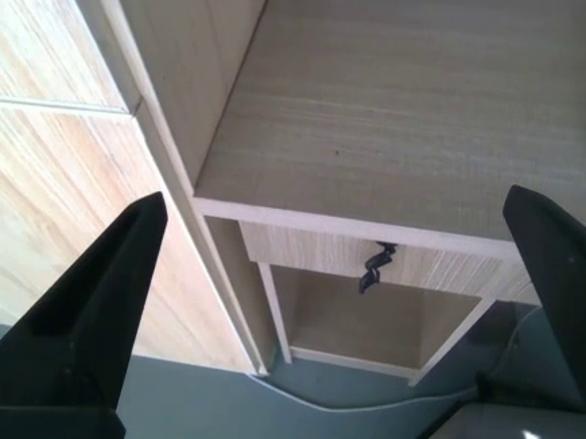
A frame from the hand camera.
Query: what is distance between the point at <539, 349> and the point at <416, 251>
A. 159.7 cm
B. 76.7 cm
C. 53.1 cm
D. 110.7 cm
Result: B. 76.7 cm
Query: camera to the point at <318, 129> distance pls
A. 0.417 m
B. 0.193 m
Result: A. 0.417 m
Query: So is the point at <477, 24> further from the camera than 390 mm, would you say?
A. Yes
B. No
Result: A. Yes
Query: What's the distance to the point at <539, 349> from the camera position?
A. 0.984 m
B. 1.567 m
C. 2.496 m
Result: A. 0.984 m
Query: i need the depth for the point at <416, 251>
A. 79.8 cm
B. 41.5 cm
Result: B. 41.5 cm
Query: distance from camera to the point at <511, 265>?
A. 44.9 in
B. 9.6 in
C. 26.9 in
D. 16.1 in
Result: D. 16.1 in
